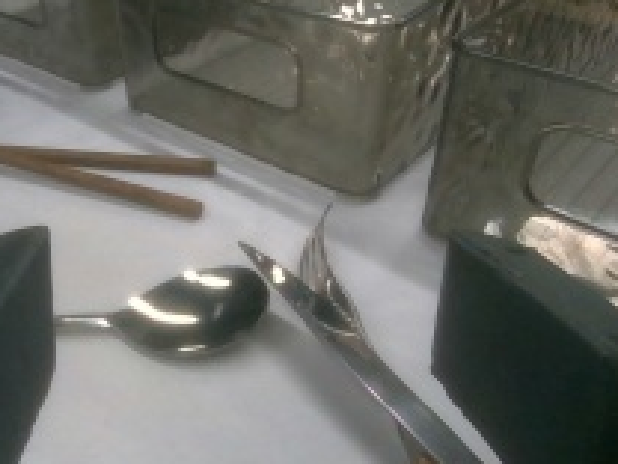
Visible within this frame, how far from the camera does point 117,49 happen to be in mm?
352

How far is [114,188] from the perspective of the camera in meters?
0.273

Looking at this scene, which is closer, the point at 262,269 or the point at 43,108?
the point at 262,269

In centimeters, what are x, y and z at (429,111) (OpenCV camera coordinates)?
(5.0, -5.2, 29.2)

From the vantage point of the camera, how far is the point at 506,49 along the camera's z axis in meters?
0.259

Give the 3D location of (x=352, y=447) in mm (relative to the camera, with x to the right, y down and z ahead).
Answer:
(11, 61, 189)

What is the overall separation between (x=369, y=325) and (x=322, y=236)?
0.049 metres

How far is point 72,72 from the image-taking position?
35.6 cm

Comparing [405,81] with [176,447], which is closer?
[176,447]

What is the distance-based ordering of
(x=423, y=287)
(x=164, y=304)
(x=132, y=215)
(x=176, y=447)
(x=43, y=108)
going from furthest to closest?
(x=43, y=108) > (x=132, y=215) > (x=423, y=287) > (x=164, y=304) > (x=176, y=447)

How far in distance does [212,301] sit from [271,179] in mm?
94

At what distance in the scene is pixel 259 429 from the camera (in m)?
0.190

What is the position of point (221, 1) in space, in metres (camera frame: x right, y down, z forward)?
(-0.036, -0.094, 0.260)

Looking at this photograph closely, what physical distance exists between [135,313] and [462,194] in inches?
4.83

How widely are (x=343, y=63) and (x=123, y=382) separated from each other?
0.455 feet

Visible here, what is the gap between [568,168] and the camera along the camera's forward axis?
0.709 ft

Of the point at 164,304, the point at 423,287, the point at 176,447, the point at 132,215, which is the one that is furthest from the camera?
the point at 132,215

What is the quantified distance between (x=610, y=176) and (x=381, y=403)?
0.096 metres

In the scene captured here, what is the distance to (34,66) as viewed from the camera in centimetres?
37.3

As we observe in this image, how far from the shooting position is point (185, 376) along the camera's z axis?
20.3cm

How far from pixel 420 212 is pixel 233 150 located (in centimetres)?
9.2

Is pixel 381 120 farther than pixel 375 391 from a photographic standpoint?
Yes

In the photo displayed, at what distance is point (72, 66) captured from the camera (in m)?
0.352
